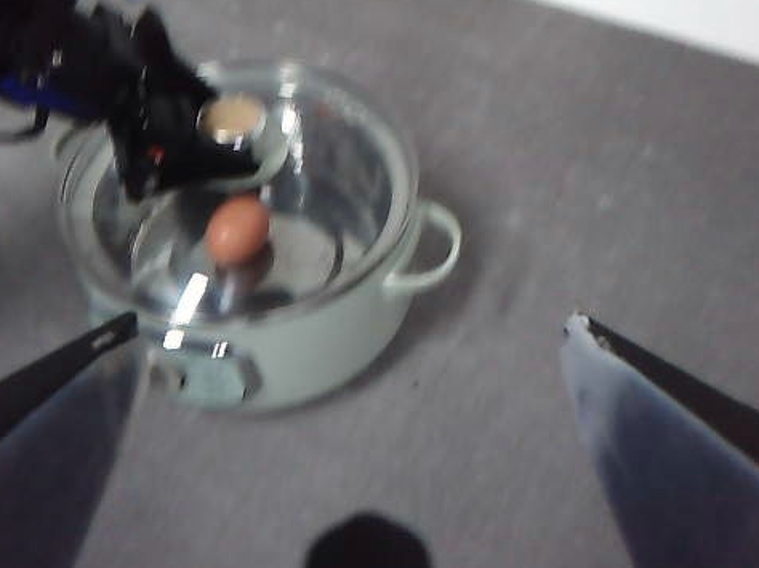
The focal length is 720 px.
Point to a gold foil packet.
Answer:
There isn't a gold foil packet in this view.
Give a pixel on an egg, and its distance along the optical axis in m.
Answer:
x=240, y=229, 0.533 m
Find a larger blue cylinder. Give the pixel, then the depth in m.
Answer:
I don't see the larger blue cylinder anywhere in the frame.
